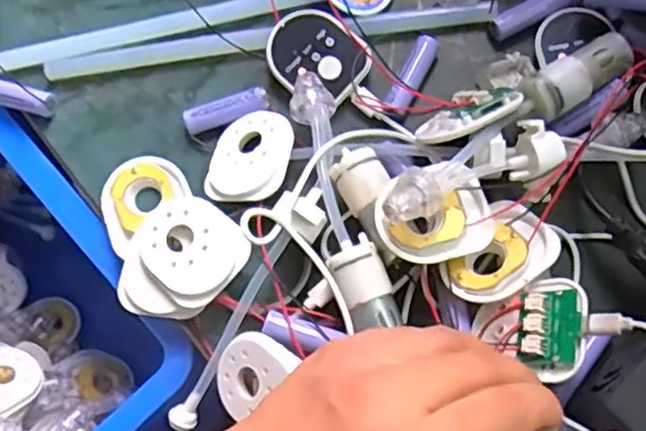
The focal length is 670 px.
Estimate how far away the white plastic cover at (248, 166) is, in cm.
37.3
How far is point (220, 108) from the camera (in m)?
0.38
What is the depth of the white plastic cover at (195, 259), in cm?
35.3
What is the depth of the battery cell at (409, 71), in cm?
38.7
